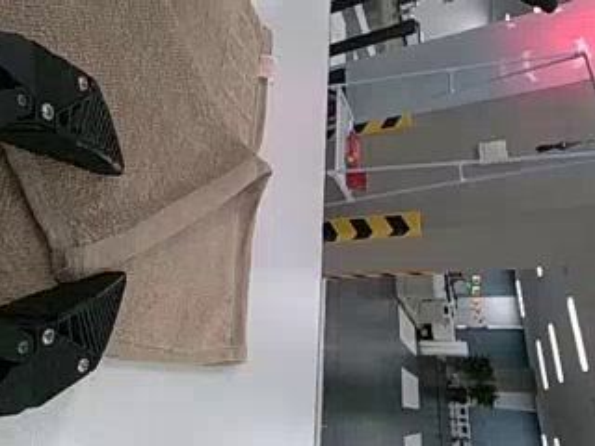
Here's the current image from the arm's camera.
Pixel (132, 225) is how far from the camera?
A. 21 cm
B. 12 cm
Answer:
A
Depth check: is pixel (556, 119) in front of pixel (240, 363) from the camera's point of view?
A. Yes
B. No
Answer:
B
Looking at this photo, is pixel (43, 341) or pixel (287, 101) farther from where the picture was taken?
A. pixel (287, 101)
B. pixel (43, 341)
Answer:
A
Depth to pixel (534, 41), please.
A. 227 cm
B. 116 cm
Answer:
A
What distance separates pixel (132, 225) from pixel (43, 341)?
A. 9 cm
B. 5 cm
C. 3 cm
D. 2 cm
Answer:
A
What distance is pixel (495, 110) from the camera at?
A. 353 cm
B. 216 cm
C. 132 cm
D. 81 cm
Answer:
B
